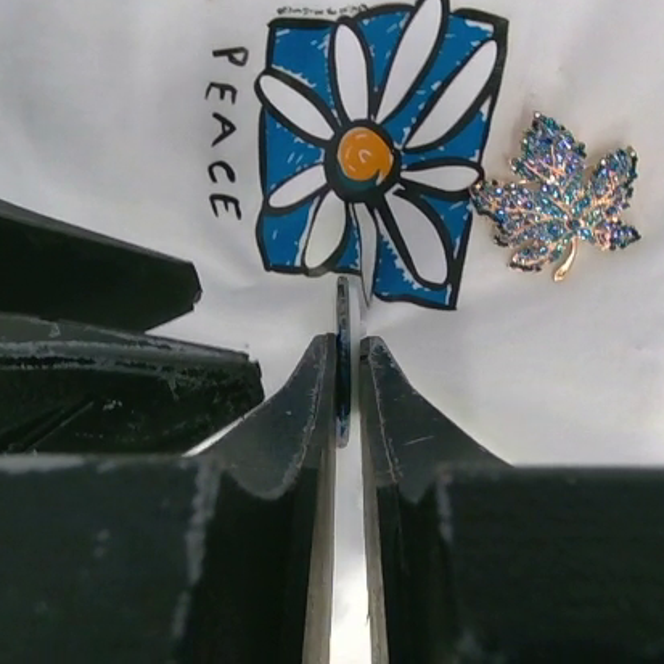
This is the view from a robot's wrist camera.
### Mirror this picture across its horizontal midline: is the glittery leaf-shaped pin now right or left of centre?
Right.

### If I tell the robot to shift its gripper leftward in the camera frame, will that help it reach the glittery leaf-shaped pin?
No.

